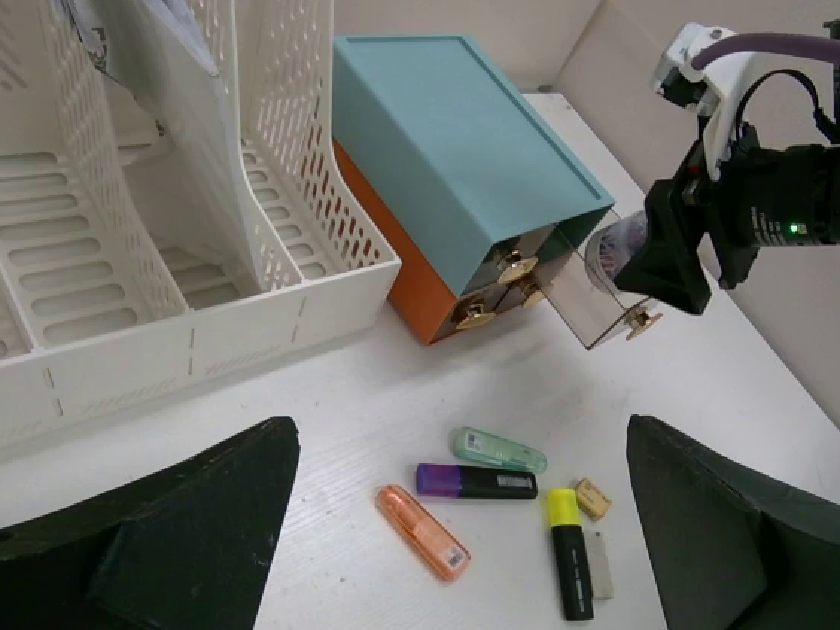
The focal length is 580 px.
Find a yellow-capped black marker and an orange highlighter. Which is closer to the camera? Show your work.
Yellow-capped black marker: at (563, 511), depth ≈ 48.8 cm
Orange highlighter: at (444, 556), depth ≈ 42.6 cm
Depths: 42.6 < 48.8
Closer to the camera: orange highlighter
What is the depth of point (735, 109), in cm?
32.5
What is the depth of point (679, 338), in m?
0.703
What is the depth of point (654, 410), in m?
0.619
